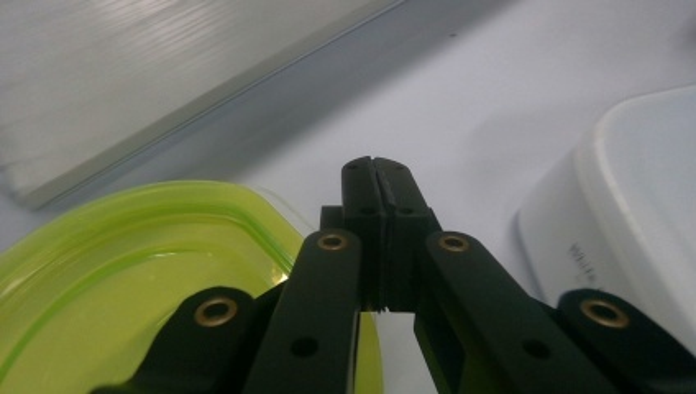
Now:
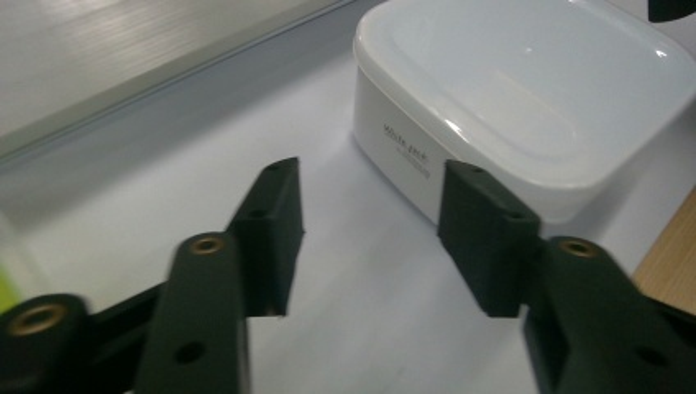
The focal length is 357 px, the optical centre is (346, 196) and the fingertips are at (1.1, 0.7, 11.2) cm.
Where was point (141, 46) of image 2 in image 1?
[204, 58]
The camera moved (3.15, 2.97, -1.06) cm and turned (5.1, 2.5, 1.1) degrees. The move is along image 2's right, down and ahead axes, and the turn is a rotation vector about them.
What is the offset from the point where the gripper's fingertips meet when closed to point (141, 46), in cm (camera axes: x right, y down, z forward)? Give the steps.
Match in image 1: (204, 58)
Lens distortion: small
With the camera's turn undone = (204, 58) rotated by (-5.1, -2.5, -1.1) degrees = (188, 94)
Parallax in y = 94 - 46 = 48 px
Pixels from centre = 94 - 196 = -102 px
Depth = (focal length * move down - pixels from centre * move ahead) / parallax = (357 * 2.97 - (-102) * (-1.06)) / 48 = (1060.29 - 108.12) / 48 = 952.17 / 48 = 19.8 cm
Right of the camera: about -11.5 cm
Down from the camera: about -8.4 cm
From the fingertips = (right, down, depth) - fingertips = (-11.5, -8.4, 19.8) - (1.1, 0.7, 11.2) = (-12.6, -9.1, 8.6) cm
Would closing now pinch that exact spot? no
